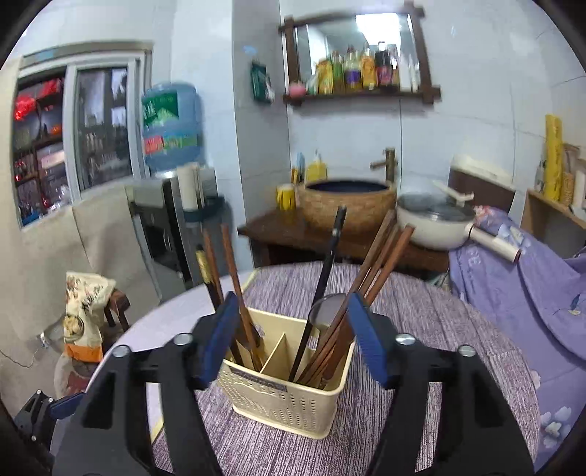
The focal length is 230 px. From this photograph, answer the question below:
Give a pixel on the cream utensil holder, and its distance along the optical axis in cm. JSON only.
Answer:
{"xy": [281, 399], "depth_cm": 15.8}

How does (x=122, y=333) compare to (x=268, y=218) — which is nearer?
(x=122, y=333)

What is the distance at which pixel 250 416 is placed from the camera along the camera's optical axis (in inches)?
8.74

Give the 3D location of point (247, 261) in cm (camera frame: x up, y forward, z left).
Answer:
(-12.0, 106.1, 21.9)

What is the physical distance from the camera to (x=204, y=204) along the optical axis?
832 millimetres

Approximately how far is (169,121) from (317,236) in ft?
2.444

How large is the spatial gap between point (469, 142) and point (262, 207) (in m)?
1.027

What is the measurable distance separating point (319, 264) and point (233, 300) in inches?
19.05

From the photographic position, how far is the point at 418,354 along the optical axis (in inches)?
2.44

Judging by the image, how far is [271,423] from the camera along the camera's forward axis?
212 millimetres

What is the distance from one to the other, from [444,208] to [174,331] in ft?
2.541

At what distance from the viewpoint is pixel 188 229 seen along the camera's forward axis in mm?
869

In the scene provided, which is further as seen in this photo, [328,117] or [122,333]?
[328,117]

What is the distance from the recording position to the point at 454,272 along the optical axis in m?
0.523

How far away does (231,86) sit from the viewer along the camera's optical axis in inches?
29.38

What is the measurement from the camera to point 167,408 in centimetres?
4.0

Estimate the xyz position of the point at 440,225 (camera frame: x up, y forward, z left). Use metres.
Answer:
(0.031, 0.532, -0.412)

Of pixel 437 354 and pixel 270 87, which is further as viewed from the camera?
pixel 270 87

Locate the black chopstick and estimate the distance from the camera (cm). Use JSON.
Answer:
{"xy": [322, 286], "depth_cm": 18.6}
